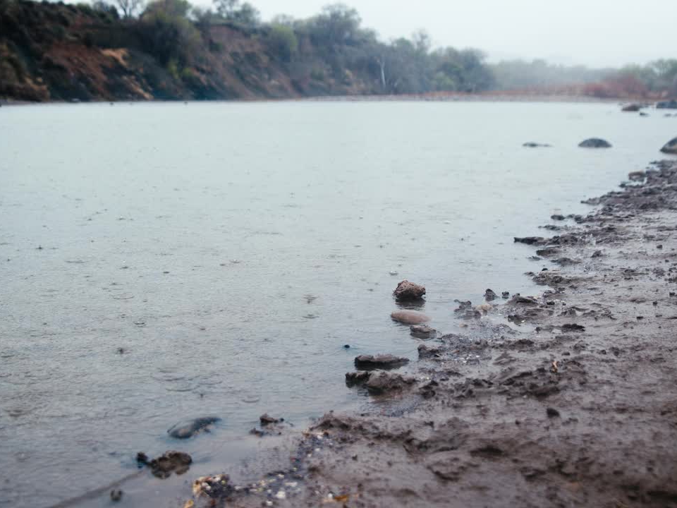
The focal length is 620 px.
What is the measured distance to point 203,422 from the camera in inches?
130

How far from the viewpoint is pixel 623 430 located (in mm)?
2996

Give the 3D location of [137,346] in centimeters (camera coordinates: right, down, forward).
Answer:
(-143, 65, 435)

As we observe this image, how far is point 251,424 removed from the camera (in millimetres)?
3325

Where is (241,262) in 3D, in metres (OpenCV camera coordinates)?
(-1.03, 0.09, 6.54)

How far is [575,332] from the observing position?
441cm

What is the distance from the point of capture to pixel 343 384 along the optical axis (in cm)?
381

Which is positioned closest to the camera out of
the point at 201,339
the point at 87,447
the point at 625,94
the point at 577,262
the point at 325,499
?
the point at 325,499

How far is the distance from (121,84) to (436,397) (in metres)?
58.7

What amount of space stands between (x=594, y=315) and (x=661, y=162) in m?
12.5

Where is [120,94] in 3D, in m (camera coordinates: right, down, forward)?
(-19.74, -14.43, 55.60)

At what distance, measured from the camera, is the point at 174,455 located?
2.94m

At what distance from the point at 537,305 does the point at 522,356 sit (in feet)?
3.85

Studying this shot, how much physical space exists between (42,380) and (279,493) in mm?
1953

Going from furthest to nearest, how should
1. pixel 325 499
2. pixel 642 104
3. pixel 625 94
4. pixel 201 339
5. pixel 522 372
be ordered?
1. pixel 625 94
2. pixel 642 104
3. pixel 201 339
4. pixel 522 372
5. pixel 325 499

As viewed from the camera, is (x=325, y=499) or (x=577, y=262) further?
(x=577, y=262)

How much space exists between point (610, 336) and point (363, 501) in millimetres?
2462

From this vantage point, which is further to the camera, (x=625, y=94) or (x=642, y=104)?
(x=625, y=94)

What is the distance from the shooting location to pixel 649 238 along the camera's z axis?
7241 millimetres

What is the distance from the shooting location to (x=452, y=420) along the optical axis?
325 centimetres

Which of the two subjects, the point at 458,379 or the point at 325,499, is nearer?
the point at 325,499

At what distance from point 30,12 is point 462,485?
62171 mm

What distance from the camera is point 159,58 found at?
64.6 metres
